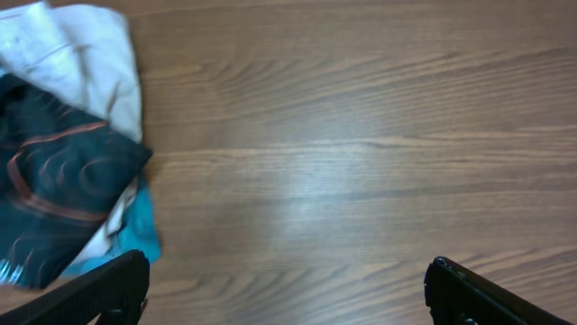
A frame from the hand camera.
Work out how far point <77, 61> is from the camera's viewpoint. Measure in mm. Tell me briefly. The estimated depth of point <77, 61> from the camera is 305 mm.
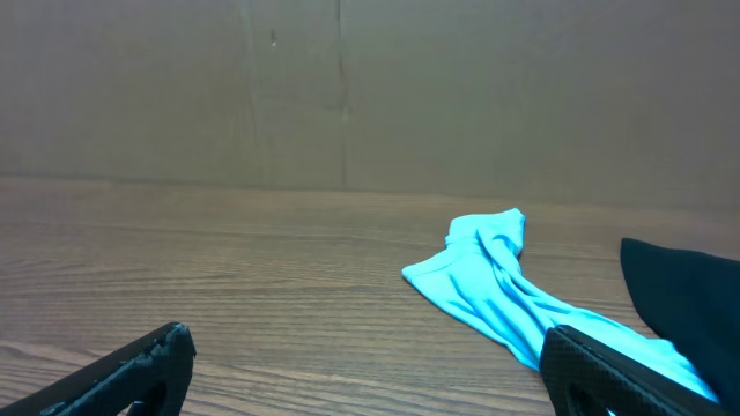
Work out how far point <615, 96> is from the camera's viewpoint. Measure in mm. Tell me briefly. The estimated depth of point <615, 96> from the camera is 528 mm.
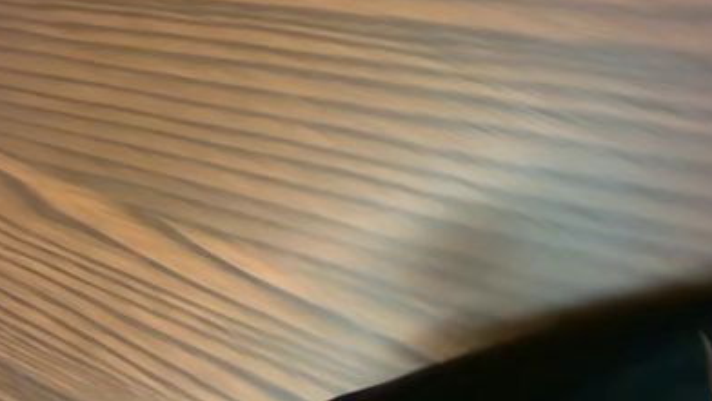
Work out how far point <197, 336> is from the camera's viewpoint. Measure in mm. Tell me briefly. The estimated depth of point <197, 336> from the camera is 200 mm.
